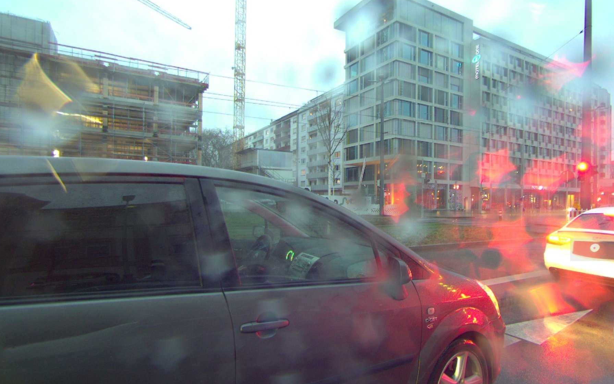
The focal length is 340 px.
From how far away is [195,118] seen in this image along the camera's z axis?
42072mm

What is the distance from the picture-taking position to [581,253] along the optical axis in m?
5.27

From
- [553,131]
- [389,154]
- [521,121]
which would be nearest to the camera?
[389,154]

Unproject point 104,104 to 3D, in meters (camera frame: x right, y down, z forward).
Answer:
(-23.45, -9.74, 38.76)

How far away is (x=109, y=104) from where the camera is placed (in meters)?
40.8

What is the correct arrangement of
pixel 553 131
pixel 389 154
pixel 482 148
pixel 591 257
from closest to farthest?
pixel 591 257
pixel 389 154
pixel 482 148
pixel 553 131

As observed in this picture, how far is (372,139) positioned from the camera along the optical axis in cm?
5943

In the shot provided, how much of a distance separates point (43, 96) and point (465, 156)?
65.4 metres

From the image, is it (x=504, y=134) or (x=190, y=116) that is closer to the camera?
(x=190, y=116)

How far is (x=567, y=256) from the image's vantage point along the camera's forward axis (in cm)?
542

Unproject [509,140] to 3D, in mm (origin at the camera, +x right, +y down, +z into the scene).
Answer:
(41323, -9992, 69363)

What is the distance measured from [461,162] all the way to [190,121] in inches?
1924

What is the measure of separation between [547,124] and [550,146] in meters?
4.64

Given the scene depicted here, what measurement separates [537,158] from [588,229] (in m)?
83.4

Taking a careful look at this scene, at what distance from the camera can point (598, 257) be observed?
5.10 m

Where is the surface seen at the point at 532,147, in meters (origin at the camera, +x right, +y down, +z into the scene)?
(48.75, -9.15, 73.44)

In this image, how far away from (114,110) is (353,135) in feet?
131

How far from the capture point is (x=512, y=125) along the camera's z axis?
228 ft

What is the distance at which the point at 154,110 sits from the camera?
41.3m

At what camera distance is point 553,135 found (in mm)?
78495

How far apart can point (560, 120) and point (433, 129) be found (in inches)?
1658

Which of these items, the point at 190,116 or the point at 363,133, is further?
the point at 363,133

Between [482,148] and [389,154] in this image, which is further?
[482,148]
